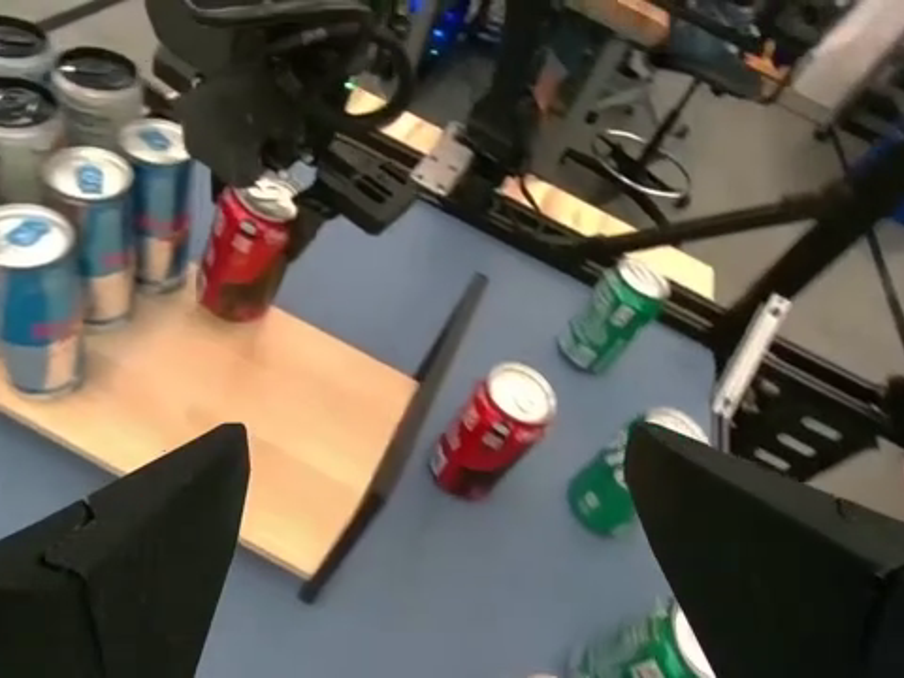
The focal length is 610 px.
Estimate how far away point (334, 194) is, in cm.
37.1
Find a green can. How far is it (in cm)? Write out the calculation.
Location: (629, 294)
Endpoints: (569, 360), (653, 271)
Apparent size = sqrt((653 - 569)^2 + (360 - 271)^2) = 122 px
Actual size ≈ 12.7 cm
Depth = focal length * actual size / apparent size = 610 * 12.7 / 122 = 63.5 cm
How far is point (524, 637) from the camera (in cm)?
46.9
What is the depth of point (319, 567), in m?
0.398
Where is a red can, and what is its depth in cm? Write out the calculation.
Location: (503, 420)
Endpoints: (461, 410), (525, 454)
Apparent size = sqrt((525 - 461)^2 + (454 - 410)^2) = 78 px
Actual size ≈ 5.8 cm
Depth = focal length * actual size / apparent size = 610 * 5.8 / 78 = 45.4 cm
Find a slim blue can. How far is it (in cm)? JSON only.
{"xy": [153, 134], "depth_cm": 43.8}
